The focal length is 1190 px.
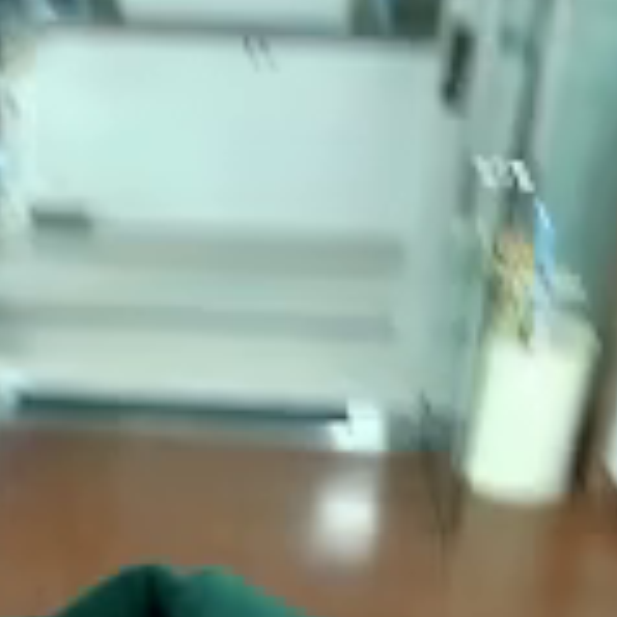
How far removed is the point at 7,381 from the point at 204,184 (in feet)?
1.262

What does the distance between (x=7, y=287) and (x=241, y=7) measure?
18.30 inches

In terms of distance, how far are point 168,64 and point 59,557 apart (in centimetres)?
58.5

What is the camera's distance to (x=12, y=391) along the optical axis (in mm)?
1586

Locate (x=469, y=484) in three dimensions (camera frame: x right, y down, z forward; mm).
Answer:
(200, 220, 1486)

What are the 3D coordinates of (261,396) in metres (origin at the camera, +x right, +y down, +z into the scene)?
(-0.063, 0.119, 1.606)

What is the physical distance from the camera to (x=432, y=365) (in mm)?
1586

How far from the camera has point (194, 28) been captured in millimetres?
1393

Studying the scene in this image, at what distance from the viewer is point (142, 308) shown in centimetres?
155.8

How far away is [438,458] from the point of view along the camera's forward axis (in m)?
1.545

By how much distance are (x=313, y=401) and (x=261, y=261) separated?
0.691 feet

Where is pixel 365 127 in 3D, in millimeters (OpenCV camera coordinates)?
(66, -215, 1458)

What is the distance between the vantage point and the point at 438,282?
1539 mm

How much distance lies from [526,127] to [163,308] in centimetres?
50.9

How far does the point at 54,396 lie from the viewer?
1593 mm

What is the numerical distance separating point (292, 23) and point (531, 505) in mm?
635

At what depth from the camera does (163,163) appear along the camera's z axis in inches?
58.02

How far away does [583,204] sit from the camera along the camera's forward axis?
56.21 inches
